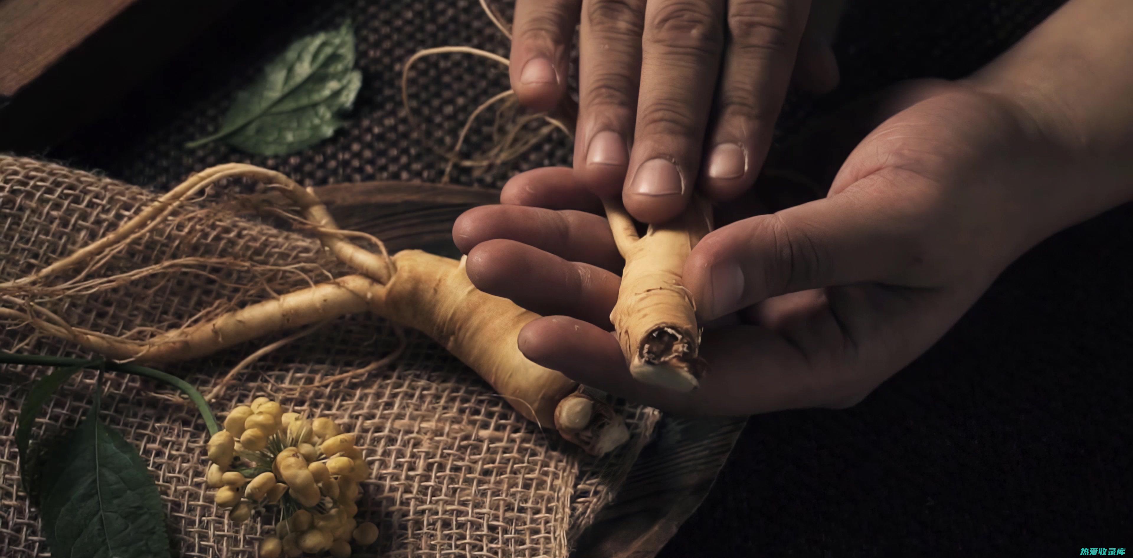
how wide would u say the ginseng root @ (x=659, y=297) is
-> 2.3 centimetres.
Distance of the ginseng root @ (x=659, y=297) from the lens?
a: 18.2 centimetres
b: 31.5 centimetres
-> b
